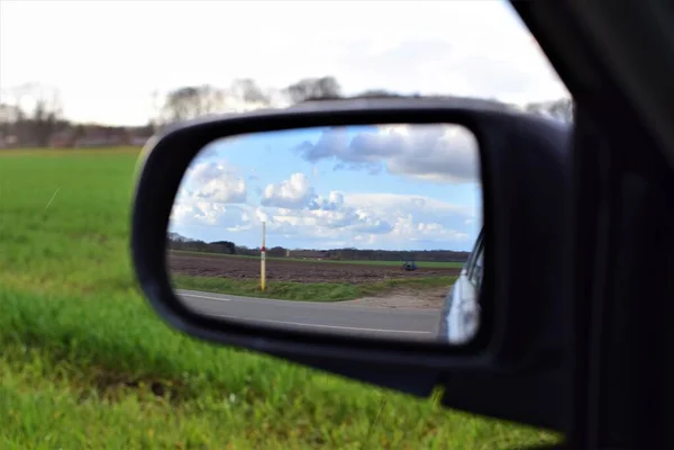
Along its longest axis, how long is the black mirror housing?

About 230 mm, I think.

